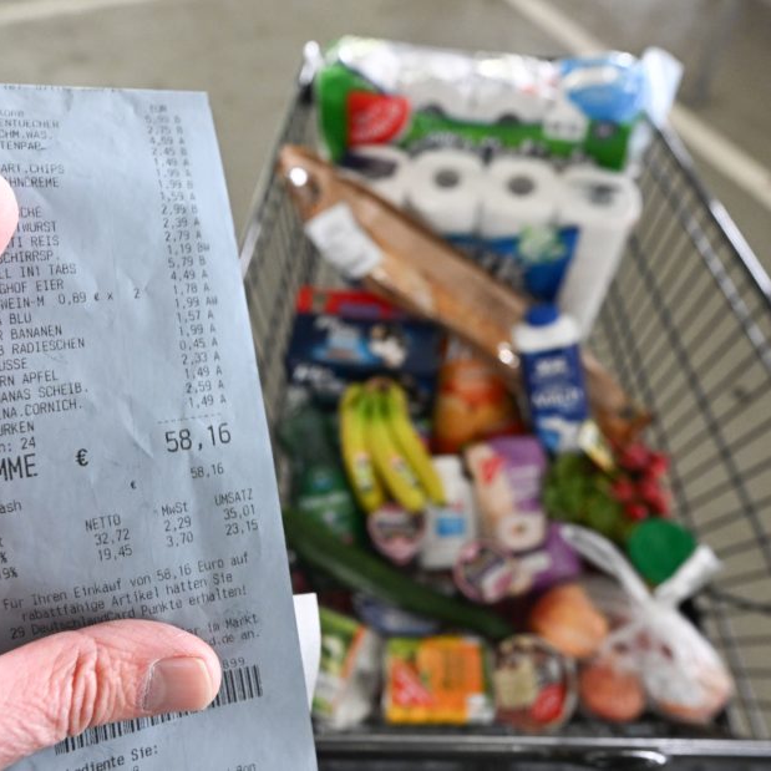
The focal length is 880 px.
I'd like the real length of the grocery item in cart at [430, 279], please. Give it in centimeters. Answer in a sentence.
Measured end to end, the grocery item in cart at [430, 279] is approximately 55.9 cm.
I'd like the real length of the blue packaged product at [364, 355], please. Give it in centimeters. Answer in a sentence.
Measured end to end, the blue packaged product at [364, 355] is approximately 20.1 cm.
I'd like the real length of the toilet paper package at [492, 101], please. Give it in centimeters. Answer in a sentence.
Measured end to end, the toilet paper package at [492, 101] is approximately 45.0 cm.
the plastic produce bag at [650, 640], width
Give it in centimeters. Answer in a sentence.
The width across the plastic produce bag at [650, 640] works out to 18.5 cm.
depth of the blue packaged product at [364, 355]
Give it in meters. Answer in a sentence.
The blue packaged product at [364, 355] appears at a camera distance of 1.126 m.
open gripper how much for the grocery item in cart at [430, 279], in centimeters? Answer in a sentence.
From the image, the width of the grocery item in cart at [430, 279] is estimated at 9.5 cm.
